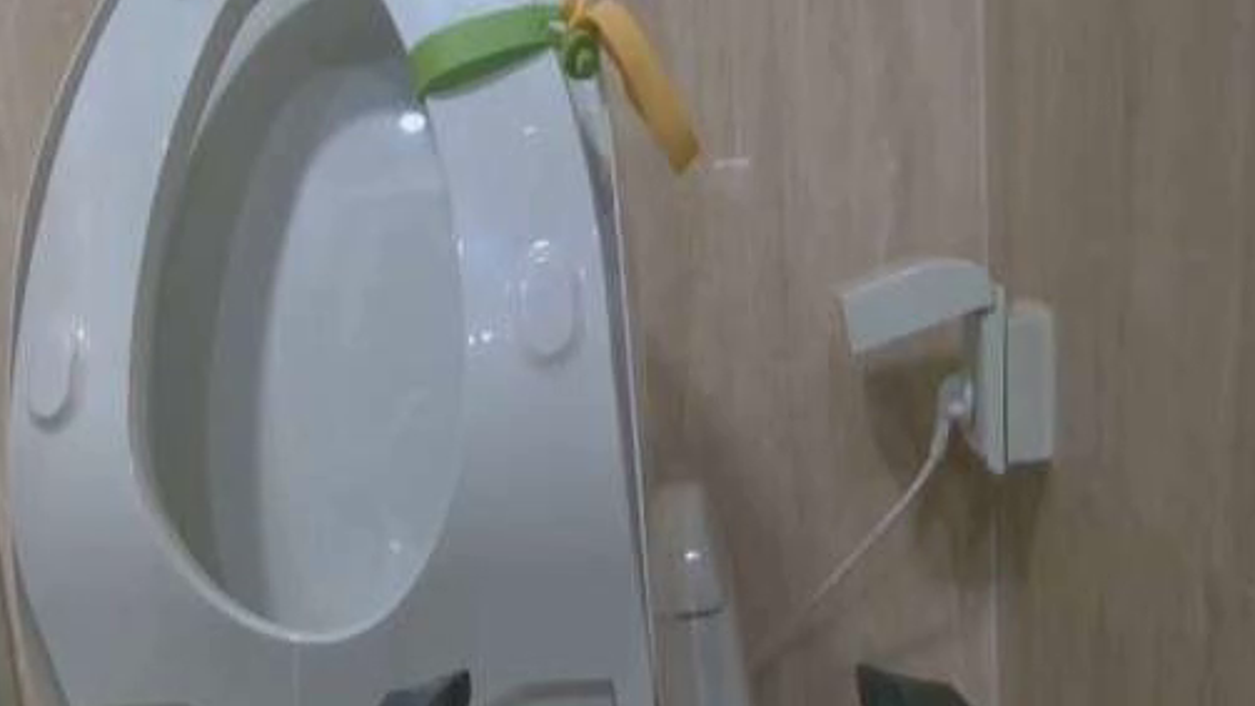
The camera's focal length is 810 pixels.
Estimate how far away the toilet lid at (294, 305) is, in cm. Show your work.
True size ≈ 35.7 cm
Opposite edges: (15, 325), (620, 283)
Size in pixels = √((620 - 15)² + (325 - 283)²) = 606 px
Depth = focal length · true size / size in pixels = 810 · 35.7 / 606 = 47.7 cm
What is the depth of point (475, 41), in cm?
43.4
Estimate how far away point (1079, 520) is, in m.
0.591
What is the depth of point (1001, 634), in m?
0.767
